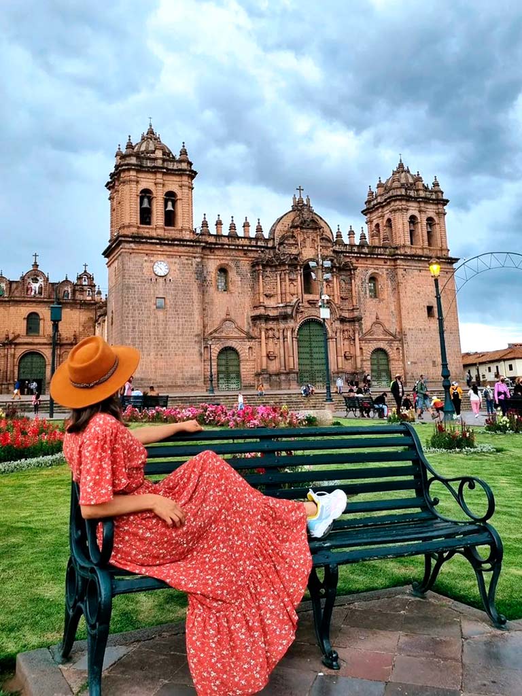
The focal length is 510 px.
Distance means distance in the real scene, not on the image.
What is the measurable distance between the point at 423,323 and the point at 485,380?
79.0 feet

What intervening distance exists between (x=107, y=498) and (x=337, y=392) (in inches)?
1053

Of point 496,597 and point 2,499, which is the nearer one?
point 496,597

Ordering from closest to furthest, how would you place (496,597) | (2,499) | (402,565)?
(496,597), (402,565), (2,499)

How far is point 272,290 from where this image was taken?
3162cm

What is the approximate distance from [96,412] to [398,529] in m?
1.89

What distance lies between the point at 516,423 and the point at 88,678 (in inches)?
481

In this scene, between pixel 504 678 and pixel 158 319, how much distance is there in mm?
26830

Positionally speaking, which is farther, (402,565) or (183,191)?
(183,191)

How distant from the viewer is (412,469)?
3.63 meters

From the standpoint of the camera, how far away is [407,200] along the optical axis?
35.0 meters

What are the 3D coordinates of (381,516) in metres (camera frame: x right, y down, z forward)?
(0.79, 1.11, 3.37)

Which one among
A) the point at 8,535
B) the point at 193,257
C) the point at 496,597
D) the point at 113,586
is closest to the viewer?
the point at 113,586

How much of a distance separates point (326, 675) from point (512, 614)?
1.33 m

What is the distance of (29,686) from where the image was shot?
7.66 ft

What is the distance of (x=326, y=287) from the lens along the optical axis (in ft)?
107

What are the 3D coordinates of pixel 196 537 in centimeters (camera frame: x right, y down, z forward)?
(-31, 91, 246)

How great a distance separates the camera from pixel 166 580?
231 centimetres

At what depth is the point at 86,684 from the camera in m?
2.38

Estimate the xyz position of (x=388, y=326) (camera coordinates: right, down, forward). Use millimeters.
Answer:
(8435, -1417, 34000)

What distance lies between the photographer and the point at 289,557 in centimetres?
252

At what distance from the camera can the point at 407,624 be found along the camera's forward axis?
292 cm

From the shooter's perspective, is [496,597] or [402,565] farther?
[402,565]
